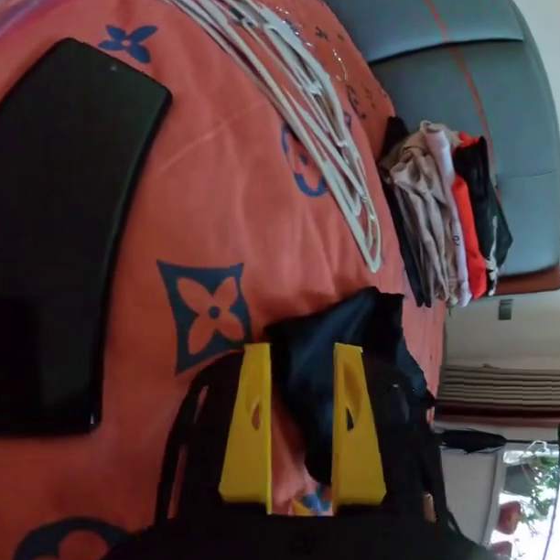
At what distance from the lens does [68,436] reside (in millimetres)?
65

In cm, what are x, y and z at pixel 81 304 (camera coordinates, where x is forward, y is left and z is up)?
(8.1, 7.5, -0.5)

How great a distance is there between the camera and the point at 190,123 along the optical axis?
5.28 inches

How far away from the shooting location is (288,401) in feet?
0.508

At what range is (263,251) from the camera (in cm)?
16.3

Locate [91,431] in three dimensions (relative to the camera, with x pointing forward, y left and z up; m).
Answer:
(0.073, 0.076, -0.054)

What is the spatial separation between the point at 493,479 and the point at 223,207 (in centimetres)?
183.8

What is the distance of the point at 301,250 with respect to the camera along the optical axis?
19.4cm

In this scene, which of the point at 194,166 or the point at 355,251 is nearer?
the point at 194,166

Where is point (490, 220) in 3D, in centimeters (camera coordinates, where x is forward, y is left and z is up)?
(37.6, -37.3, 13.0)

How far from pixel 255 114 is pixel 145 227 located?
0.128 meters

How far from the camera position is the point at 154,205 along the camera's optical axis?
113mm

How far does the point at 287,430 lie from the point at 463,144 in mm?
583

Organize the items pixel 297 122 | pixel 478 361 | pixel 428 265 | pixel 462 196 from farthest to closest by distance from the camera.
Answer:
pixel 478 361
pixel 428 265
pixel 462 196
pixel 297 122

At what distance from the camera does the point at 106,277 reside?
0.091 m

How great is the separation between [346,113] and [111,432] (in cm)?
40.4

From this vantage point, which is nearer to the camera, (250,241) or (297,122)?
(250,241)

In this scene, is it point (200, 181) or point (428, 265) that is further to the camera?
point (428, 265)

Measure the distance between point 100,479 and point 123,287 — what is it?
0.265ft

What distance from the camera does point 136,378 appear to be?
0.307 feet

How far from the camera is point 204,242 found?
0.430 feet

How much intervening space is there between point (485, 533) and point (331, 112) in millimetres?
1892

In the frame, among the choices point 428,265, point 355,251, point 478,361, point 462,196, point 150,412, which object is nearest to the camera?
point 150,412
